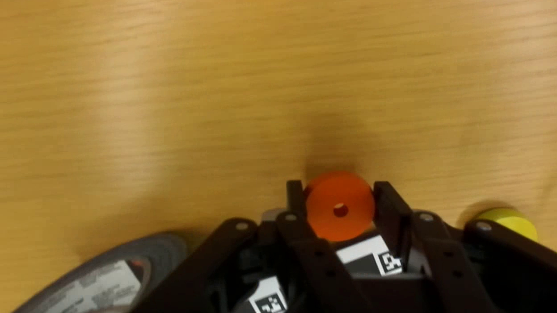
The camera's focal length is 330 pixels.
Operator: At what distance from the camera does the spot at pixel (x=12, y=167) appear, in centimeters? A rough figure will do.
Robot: Along the camera's viewing axis, the spot at pixel (x=12, y=167) is 19cm out.
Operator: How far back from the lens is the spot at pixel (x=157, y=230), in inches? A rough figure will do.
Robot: From the lens, the spot at pixel (x=157, y=230) is about 8in away.
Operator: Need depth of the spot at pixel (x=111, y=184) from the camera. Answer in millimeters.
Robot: Measured from the camera, the spot at pixel (x=111, y=184) is 191mm away.
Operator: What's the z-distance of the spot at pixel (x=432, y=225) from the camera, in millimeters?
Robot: The depth of the spot at pixel (x=432, y=225) is 120mm.
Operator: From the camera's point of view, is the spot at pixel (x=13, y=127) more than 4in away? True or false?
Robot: True.
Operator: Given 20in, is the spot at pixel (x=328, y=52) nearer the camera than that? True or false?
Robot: True.
